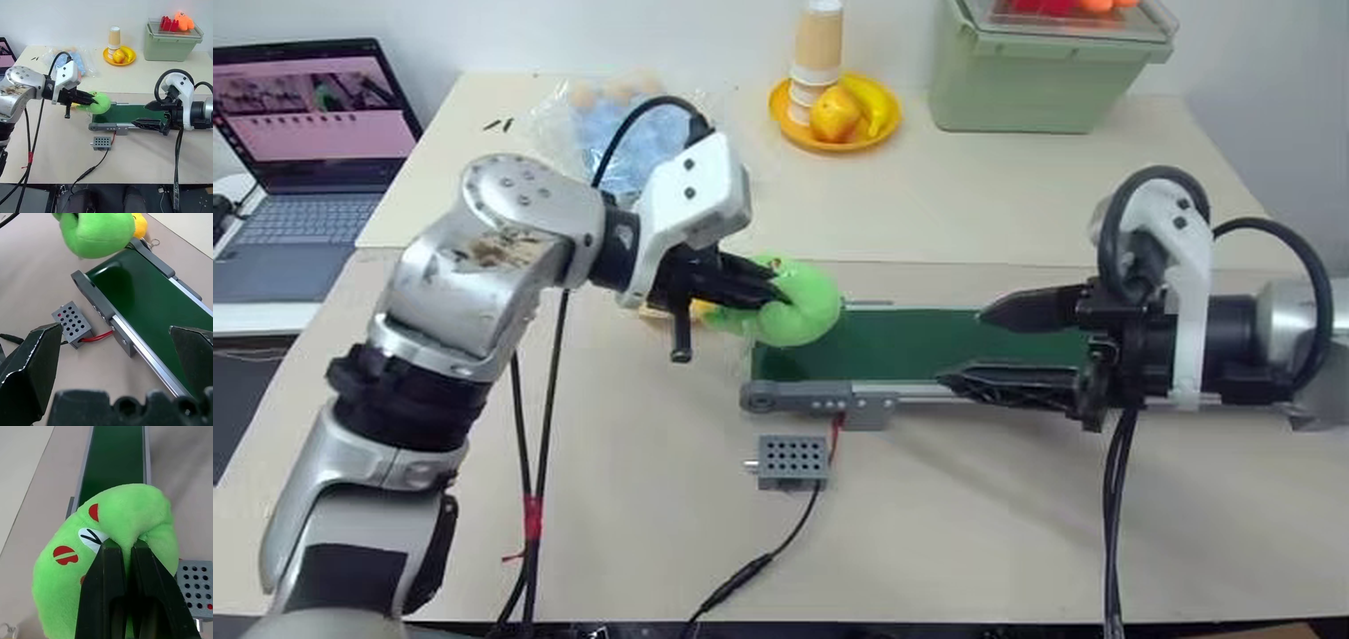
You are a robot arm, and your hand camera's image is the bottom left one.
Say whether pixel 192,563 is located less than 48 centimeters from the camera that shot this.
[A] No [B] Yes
B
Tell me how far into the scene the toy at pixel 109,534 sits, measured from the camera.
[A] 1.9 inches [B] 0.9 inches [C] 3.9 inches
C
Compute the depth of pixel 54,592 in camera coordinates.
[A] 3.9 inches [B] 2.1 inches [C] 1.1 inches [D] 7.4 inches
A
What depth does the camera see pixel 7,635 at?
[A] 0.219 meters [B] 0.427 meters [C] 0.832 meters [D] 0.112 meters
A
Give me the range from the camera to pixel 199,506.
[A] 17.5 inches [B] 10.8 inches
B
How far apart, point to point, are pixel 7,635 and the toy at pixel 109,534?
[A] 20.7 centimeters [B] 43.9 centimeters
A
